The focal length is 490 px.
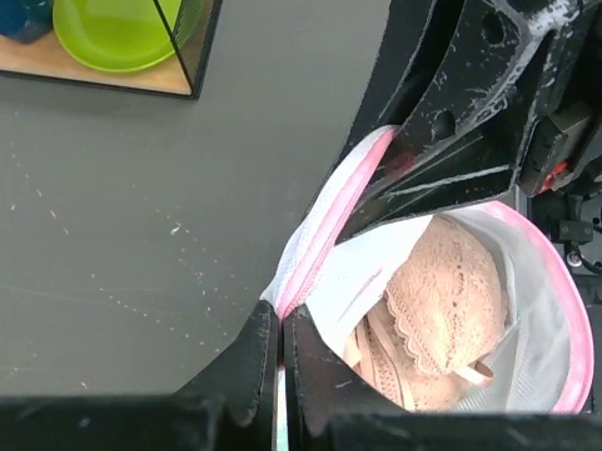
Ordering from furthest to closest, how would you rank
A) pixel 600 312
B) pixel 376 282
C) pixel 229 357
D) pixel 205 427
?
pixel 600 312 > pixel 376 282 > pixel 229 357 > pixel 205 427

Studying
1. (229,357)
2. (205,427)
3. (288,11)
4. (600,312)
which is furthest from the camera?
(288,11)

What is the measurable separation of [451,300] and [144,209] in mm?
315

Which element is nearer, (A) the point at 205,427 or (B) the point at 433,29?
(A) the point at 205,427

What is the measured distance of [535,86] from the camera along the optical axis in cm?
13.1

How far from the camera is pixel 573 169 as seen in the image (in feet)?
0.56

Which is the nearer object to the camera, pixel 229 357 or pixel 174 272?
pixel 229 357

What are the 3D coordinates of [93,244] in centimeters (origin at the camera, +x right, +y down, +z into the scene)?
(-19.6, 1.8, 45.2)

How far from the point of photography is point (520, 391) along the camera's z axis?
0.25 m

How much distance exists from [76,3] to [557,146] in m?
0.49

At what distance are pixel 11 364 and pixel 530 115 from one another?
0.46 meters

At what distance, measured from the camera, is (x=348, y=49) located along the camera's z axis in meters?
0.50

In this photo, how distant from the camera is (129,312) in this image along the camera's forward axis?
17.14 inches

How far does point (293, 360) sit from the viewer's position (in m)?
0.10

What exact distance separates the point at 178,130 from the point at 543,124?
38.8cm

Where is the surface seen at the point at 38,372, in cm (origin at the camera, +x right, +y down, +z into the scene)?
(-23.7, 13.3, 42.2)

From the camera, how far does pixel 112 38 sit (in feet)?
1.57

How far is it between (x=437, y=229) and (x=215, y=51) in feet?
1.14

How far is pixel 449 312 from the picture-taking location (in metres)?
0.24

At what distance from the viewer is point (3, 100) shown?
1.616ft

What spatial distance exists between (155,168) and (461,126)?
1.250 feet

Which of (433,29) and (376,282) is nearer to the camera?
(433,29)

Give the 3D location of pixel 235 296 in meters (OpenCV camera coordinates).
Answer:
(-0.059, 0.065, 0.438)
